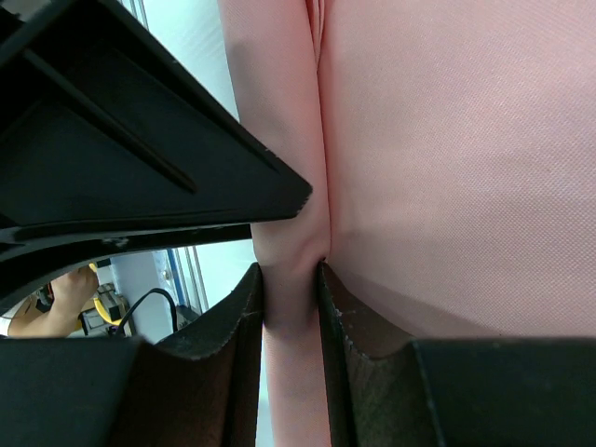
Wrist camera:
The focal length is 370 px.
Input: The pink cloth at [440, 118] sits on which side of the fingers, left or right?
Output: right
